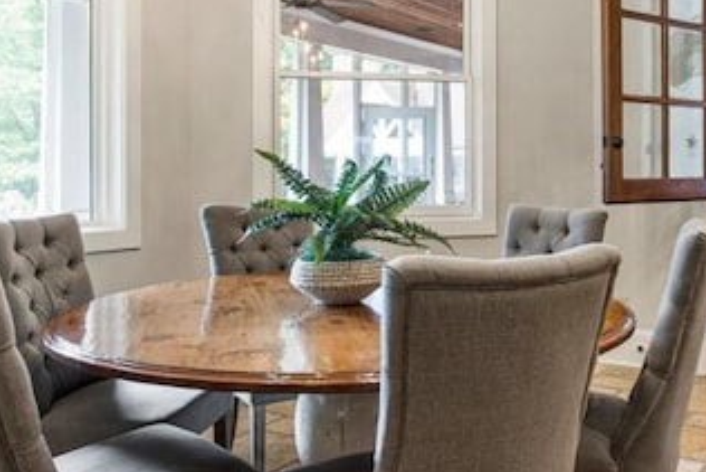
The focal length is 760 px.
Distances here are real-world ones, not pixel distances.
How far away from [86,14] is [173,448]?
2523 millimetres

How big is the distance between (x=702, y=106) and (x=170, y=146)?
108 inches

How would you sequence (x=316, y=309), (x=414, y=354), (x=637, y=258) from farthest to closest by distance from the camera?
(x=637, y=258)
(x=316, y=309)
(x=414, y=354)

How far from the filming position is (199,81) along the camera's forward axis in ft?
12.8

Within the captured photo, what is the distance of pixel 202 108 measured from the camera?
12.8 feet

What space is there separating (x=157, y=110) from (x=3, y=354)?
253 cm

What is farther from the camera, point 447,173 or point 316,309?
point 447,173

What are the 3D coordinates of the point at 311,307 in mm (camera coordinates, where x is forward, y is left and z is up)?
(2143, 107, -195)

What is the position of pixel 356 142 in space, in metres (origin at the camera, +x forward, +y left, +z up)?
(4.18, -0.03, 0.52)

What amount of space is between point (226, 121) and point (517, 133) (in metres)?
1.56

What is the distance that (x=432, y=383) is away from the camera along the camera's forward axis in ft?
3.80

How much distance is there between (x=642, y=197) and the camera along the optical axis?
364 centimetres

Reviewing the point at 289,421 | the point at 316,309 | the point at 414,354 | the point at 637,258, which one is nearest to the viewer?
the point at 414,354

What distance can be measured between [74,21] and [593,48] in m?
2.67

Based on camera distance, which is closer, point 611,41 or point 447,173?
point 611,41

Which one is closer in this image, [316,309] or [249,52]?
[316,309]

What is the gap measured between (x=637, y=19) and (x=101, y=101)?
2620mm

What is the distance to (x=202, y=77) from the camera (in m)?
3.89

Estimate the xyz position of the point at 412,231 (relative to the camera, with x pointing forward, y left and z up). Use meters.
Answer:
(2.09, -0.17, 0.01)

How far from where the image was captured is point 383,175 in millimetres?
2214

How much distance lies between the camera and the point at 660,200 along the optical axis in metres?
3.71

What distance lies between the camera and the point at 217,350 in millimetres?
1677

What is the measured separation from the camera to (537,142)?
164 inches
